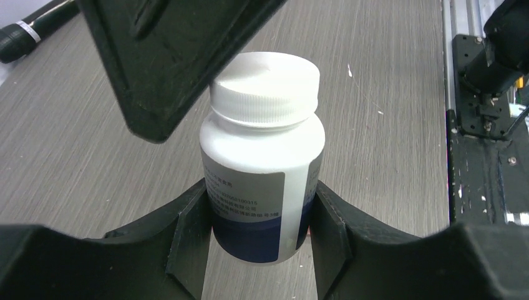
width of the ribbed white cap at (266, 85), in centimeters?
Looks like 3.6 cm.

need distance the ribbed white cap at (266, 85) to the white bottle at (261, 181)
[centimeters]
Estimated: 3.2 cm.

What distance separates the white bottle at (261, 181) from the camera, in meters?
That's 0.094 m.

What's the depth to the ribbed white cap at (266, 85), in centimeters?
About 8.5 cm from the camera.

